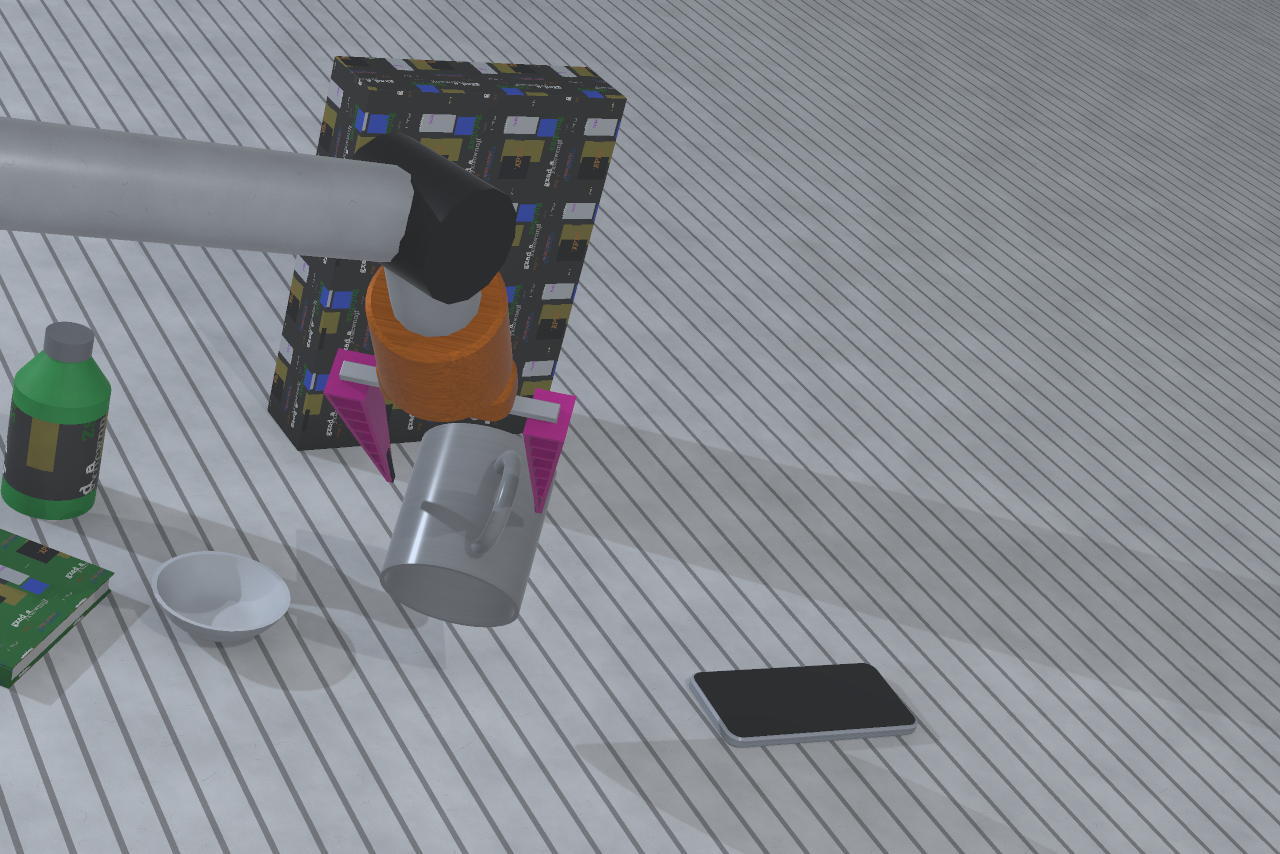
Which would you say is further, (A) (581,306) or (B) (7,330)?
(A) (581,306)

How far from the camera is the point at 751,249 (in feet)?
6.60

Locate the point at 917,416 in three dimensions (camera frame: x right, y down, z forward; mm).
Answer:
(244, -9, 1769)

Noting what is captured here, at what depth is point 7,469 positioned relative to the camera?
129.4 cm

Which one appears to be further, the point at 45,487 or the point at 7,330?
the point at 7,330

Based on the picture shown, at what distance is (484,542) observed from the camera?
113.9cm

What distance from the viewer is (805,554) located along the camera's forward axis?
150.8 cm

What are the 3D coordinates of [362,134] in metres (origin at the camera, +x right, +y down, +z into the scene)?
(-0.185, -0.195, 1.338)

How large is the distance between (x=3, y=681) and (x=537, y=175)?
0.52 meters

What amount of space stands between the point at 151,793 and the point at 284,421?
0.42 m

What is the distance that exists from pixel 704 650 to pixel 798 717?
8.9 cm

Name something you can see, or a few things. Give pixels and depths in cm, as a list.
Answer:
- bottle [56,427]: 126.6 cm
- bowl [220,595]: 126.7 cm

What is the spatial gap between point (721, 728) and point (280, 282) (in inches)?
24.45

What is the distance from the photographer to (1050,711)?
1.40 m

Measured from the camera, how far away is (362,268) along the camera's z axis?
1396mm

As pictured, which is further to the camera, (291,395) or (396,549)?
(291,395)

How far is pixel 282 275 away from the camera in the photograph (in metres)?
1.69

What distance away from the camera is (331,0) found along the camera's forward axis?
2.36m
